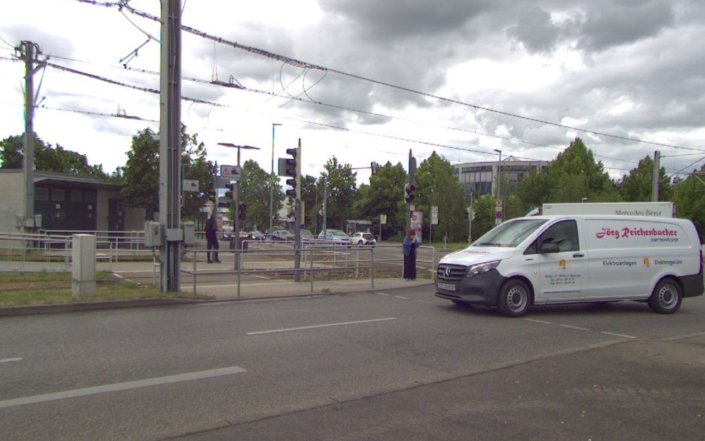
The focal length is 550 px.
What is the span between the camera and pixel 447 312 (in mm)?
10108

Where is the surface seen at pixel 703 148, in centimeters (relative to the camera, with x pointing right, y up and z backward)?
(2326, 460, -3993)

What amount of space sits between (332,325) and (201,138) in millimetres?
27492

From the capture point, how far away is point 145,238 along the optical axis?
1121cm

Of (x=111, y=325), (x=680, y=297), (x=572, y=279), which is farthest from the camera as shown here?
(x=680, y=297)

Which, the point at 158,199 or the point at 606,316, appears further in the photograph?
the point at 158,199

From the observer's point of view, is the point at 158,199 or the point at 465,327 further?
the point at 158,199

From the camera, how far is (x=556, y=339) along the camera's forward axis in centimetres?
787

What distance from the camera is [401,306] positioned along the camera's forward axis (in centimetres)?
1062

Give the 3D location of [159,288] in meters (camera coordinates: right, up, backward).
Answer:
(-3.89, -1.32, -10.65)

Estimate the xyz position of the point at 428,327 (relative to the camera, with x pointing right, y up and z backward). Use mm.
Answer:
(1126, -1540, -8409)

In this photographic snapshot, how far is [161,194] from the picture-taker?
37.0 feet

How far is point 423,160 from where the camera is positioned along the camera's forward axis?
79.0 meters

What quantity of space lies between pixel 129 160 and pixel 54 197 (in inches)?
182

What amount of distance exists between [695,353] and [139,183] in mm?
28906

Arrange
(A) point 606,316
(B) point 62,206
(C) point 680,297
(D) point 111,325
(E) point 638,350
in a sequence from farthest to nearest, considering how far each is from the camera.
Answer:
(B) point 62,206 → (C) point 680,297 → (A) point 606,316 → (D) point 111,325 → (E) point 638,350

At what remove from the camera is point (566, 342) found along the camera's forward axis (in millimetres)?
7152

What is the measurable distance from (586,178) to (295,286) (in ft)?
207

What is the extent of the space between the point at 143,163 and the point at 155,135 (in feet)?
70.2

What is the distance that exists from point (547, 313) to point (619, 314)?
131cm

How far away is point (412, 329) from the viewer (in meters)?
8.24

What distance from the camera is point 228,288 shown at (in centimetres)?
1237

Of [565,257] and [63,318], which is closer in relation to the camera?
[63,318]
